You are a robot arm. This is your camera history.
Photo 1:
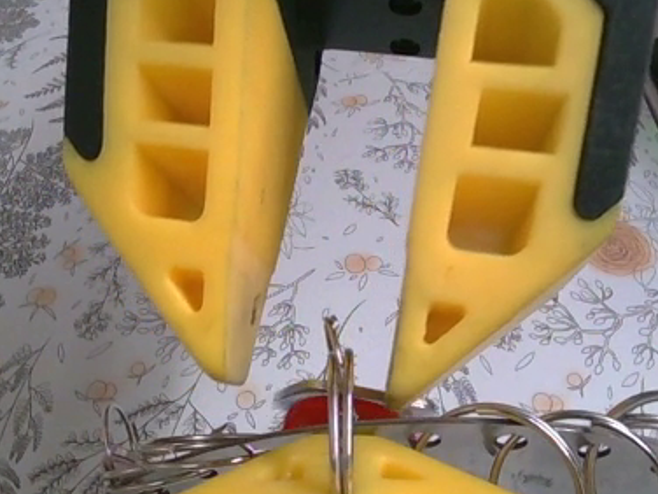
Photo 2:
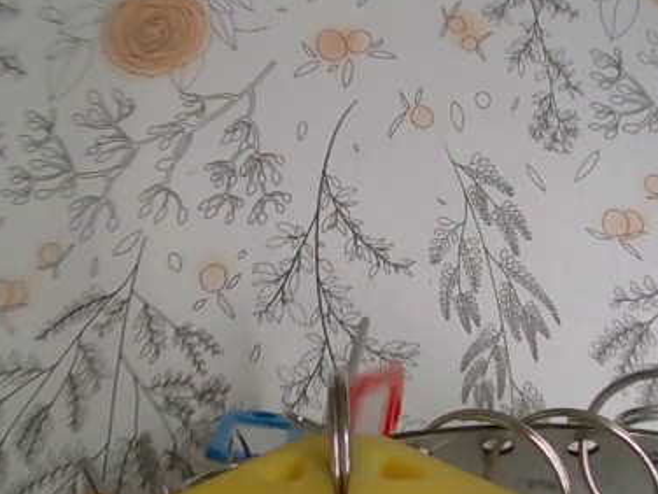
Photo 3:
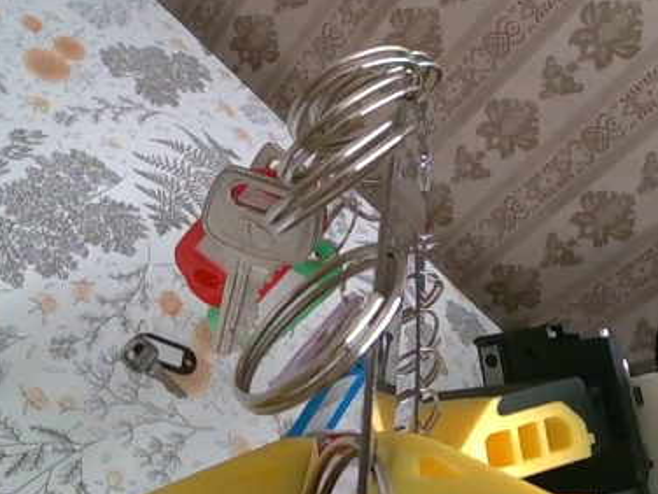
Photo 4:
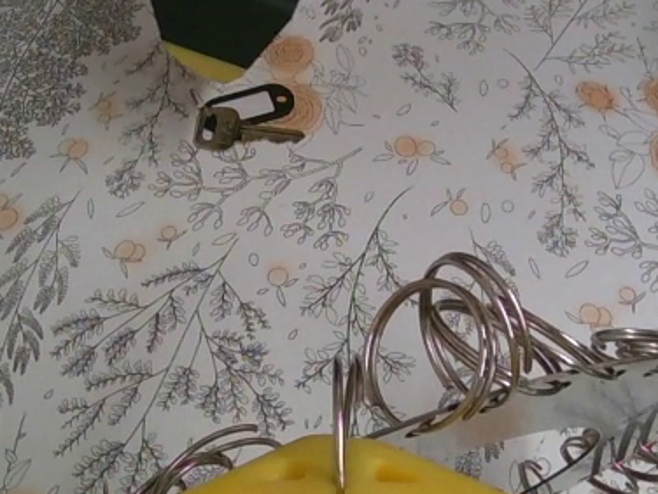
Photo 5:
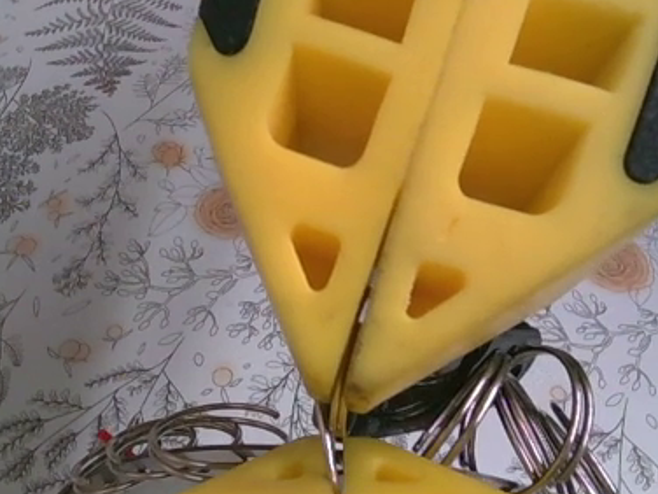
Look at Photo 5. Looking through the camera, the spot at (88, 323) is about 31.4 cm away.
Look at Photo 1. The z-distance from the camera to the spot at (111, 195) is 9.3 cm.
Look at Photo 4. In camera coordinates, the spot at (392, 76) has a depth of 36.0 cm.
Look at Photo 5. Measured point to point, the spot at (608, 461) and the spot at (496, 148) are 26.1 cm apart.
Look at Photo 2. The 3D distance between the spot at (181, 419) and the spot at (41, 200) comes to 8.8 cm.
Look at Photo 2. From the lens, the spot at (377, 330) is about 21.6 cm away.
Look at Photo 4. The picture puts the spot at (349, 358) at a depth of 27.7 cm.
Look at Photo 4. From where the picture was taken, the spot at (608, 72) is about 36.2 cm away.
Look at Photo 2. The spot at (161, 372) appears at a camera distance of 21.2 cm.
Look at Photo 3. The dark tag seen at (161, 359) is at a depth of 48.2 cm.
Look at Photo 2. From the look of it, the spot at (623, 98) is 23.7 cm from the camera.
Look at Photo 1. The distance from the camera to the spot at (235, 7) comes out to 8.9 cm.
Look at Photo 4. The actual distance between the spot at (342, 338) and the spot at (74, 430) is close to 10.9 cm.
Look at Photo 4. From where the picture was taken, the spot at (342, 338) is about 28.1 cm away.
